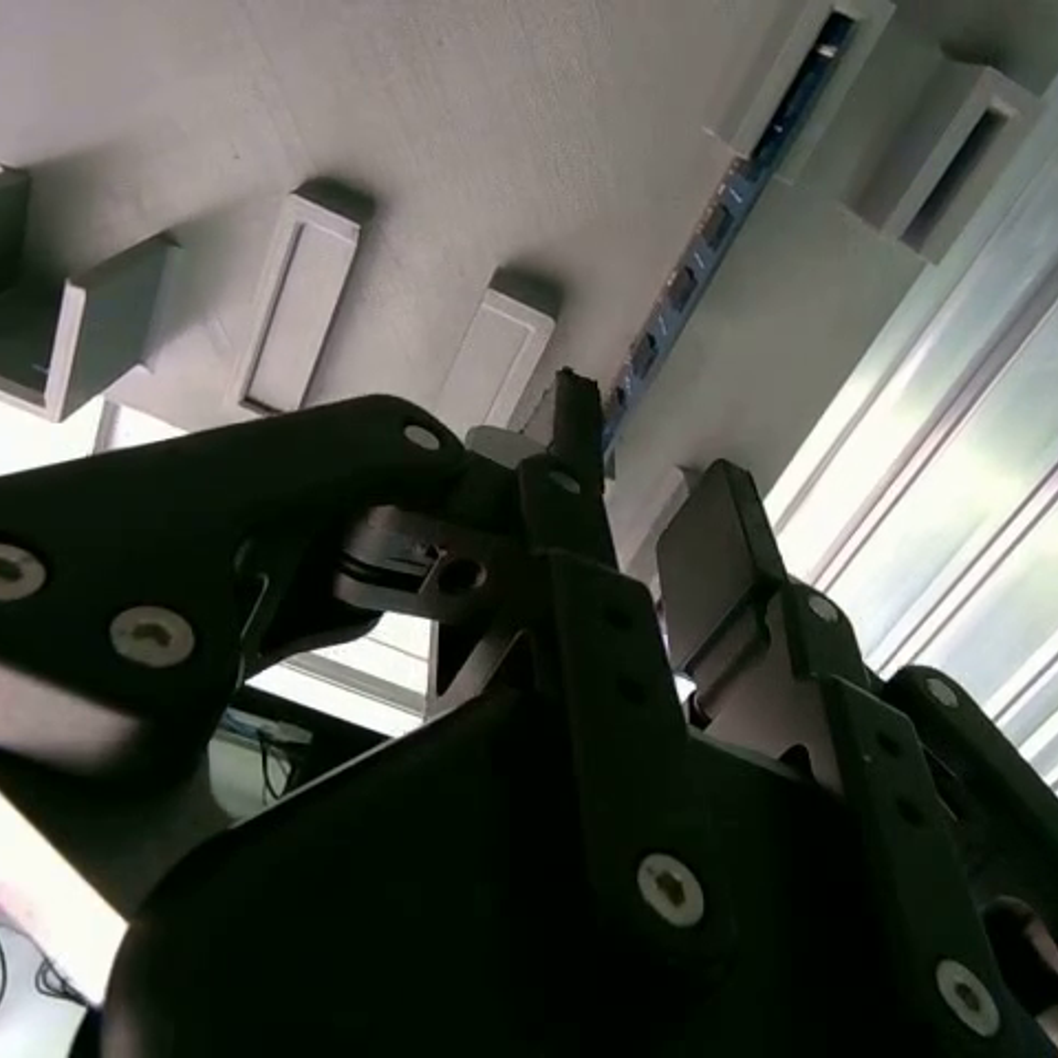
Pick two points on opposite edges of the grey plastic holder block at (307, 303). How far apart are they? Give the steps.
True size ≈ 1.8 cm
Endpoints: (258, 288), (336, 312)
Apparent size = √((336 − 258)² + (312 − 288)²) = 82 px
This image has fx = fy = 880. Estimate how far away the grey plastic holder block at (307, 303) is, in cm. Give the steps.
Distance from the camera = focal length × true size / apparent size = 880 × 1.8 / 82 = 19.3 cm
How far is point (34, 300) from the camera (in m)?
0.21
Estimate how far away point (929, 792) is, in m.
0.09
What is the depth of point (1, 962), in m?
1.58
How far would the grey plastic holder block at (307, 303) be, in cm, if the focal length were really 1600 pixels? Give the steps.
Distance from the camera = focal length × true size / apparent size = 1600 × 1.8 / 82 = 35.1 cm
